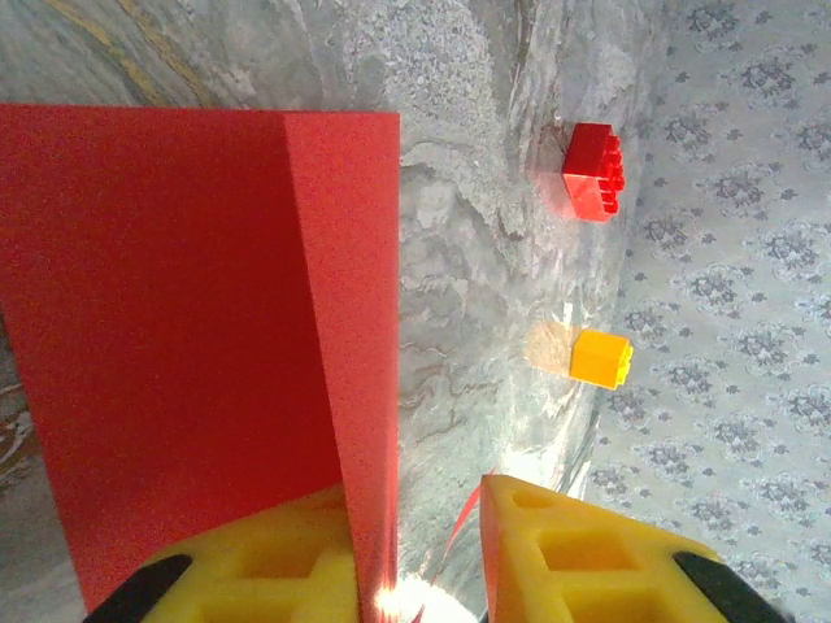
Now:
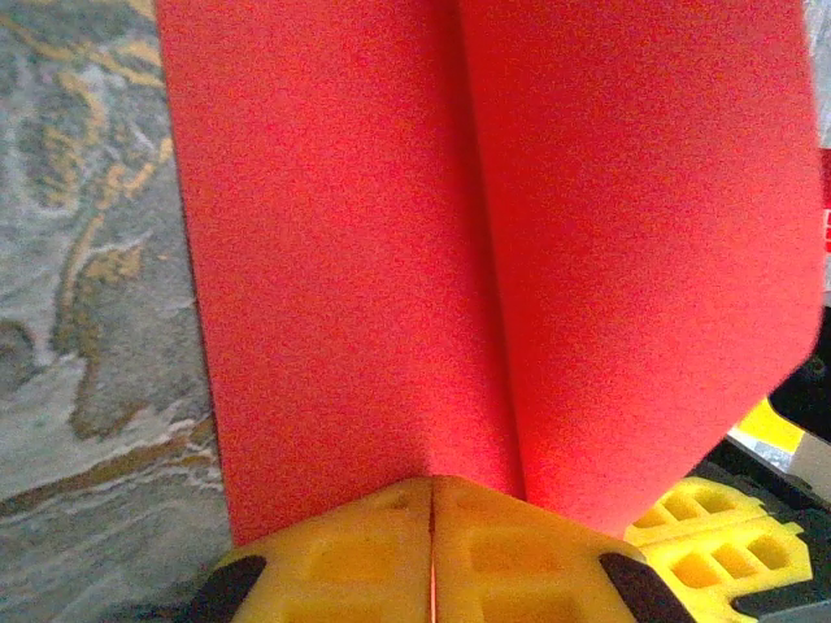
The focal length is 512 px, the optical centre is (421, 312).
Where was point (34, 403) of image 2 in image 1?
out of view
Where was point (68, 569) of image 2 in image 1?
out of view
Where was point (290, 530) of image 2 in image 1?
on the gripper
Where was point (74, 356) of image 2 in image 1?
out of view
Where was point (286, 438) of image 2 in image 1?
moved
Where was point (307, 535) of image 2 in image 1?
on the gripper
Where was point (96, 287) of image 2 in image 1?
out of view
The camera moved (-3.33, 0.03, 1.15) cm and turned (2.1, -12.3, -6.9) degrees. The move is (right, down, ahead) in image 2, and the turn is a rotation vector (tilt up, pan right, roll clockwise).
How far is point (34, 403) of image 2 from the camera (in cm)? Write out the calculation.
In image 1: out of view, so can't triangulate
Estimated depth ≈ 4.4 cm
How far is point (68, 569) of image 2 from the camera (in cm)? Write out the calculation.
In image 1: out of view, so can't triangulate
Estimated depth ≈ 5.1 cm
